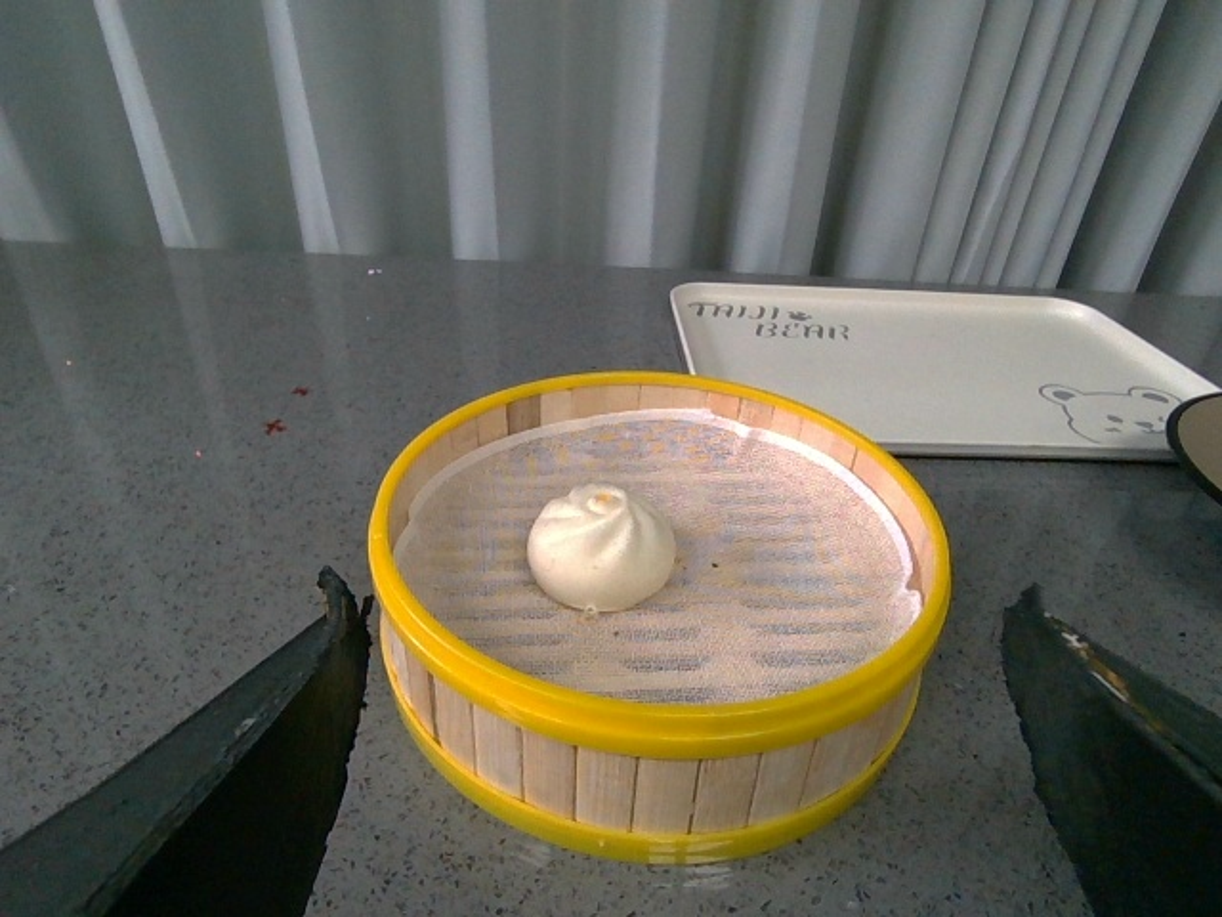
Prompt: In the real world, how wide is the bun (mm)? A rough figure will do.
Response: 57 millimeters.

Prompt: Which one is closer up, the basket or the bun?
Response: The basket.

